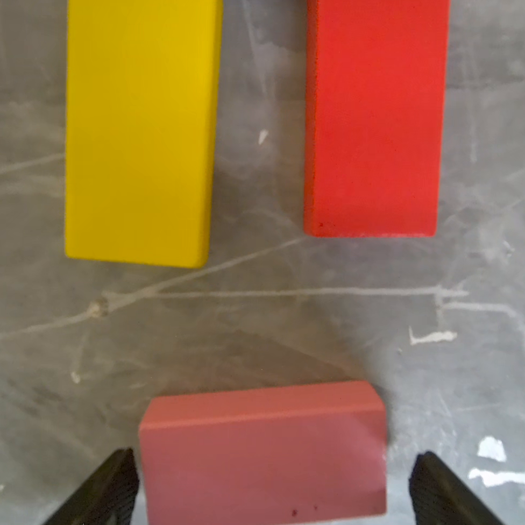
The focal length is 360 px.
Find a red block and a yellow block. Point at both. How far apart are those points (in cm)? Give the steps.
Red block: pixel (376, 96), depth ≈ 7.9 cm
Yellow block: pixel (140, 110), depth ≈ 7.6 cm
Difference in the image plane ≈ 5.1 cm
Depth difference = 7.9 - 7.6 = 0.3 cm
Total distance = √(difference in the image plane² + depth difference²) = √(5.1² + 0.3²) = 5.1 cm
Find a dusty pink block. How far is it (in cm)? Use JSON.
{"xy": [262, 458], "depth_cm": 8.8}
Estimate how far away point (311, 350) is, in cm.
10.0
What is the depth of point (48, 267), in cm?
9.3
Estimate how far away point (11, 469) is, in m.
0.100
